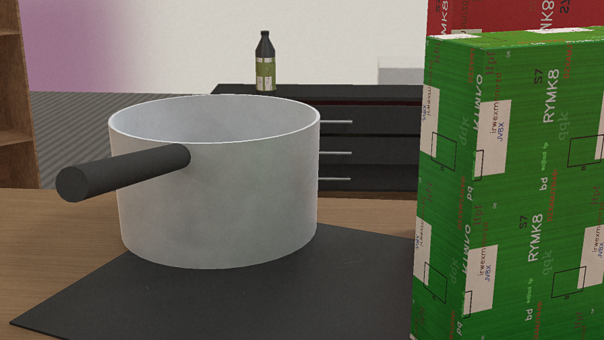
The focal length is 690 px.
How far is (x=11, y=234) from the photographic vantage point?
0.69 metres

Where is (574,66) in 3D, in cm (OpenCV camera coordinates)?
(16.0, -6.1, 40.6)

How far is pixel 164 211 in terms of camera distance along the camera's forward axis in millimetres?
595

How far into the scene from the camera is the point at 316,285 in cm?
57.6

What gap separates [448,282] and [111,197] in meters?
0.46

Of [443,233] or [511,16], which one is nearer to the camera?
[443,233]

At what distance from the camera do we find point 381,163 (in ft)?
7.75

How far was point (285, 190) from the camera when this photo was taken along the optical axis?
2.003ft

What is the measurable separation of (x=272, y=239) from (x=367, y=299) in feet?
0.36

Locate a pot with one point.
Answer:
(209, 181)

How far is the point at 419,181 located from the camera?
0.46 meters

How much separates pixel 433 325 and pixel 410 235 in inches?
8.74

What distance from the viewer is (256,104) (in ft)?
2.46

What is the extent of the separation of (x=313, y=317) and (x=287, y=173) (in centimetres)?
13.7

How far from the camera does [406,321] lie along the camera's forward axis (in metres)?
0.52

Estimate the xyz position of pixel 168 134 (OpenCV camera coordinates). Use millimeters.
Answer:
(-144, -38, 744)

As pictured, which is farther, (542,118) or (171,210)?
(171,210)

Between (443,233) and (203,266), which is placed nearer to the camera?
(443,233)
